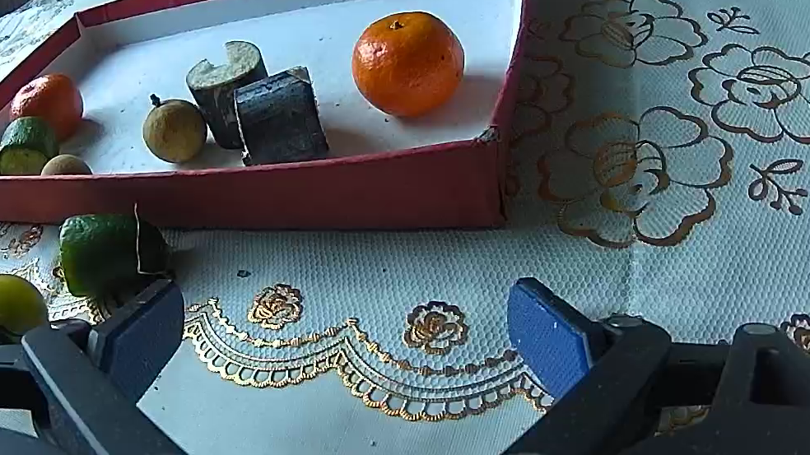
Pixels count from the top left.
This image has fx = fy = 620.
Which way, right or left in the camera view, would the yellow-green fruit at (2, 305) need to slide to close the horizontal gap with the orange at (409, 60)?
(1) left
(2) right
2
Ranking the objects by how close they appear to the image's bottom edge, closest first, does the orange at (409, 60) rank above the yellow-green fruit at (2, 305)?
(1) no
(2) yes
1
The gripper is over the yellow-green fruit at (2, 305) and must go to the orange at (409, 60). Which way across the image should it move, left or right?
(1) right
(2) left
1
